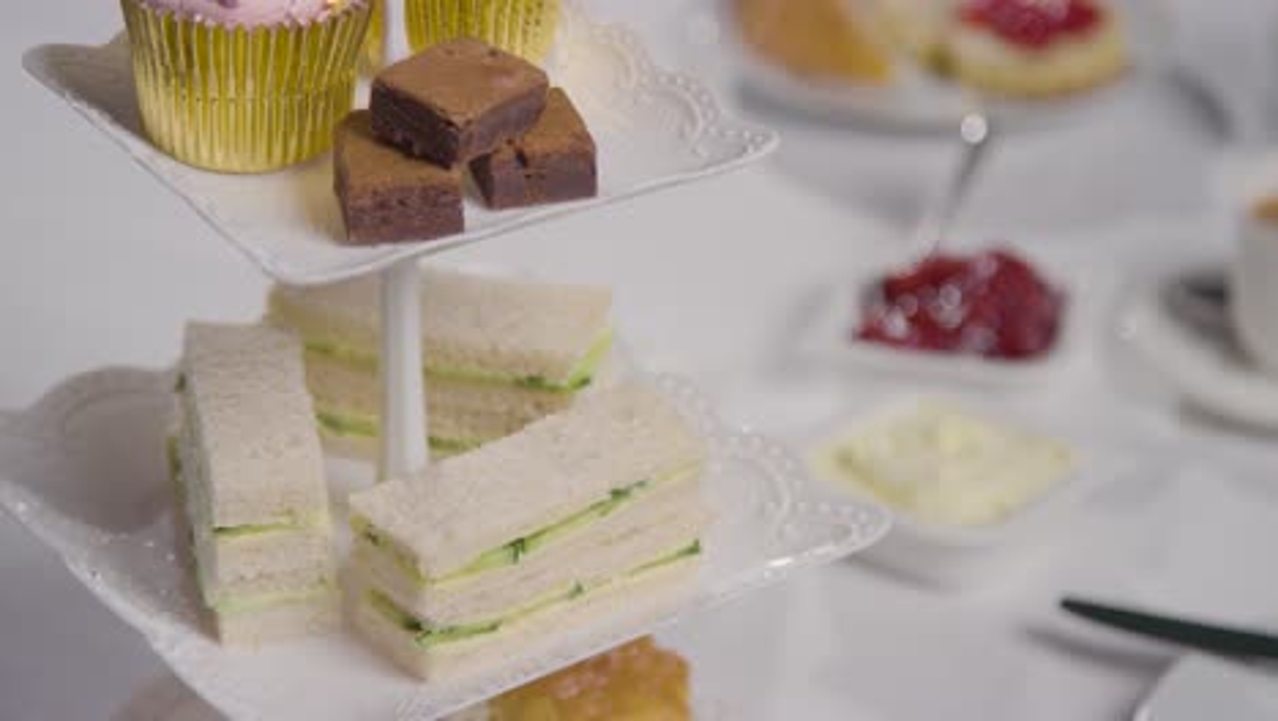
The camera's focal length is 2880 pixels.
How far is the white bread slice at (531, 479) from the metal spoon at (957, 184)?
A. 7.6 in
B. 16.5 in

B

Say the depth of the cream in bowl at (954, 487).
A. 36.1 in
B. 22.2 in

A

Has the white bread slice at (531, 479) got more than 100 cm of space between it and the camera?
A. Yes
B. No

B

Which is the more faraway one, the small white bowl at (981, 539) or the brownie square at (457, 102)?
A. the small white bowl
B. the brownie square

A

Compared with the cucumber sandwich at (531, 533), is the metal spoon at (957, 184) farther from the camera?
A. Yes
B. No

A

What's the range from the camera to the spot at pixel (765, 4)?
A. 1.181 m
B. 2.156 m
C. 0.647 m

A

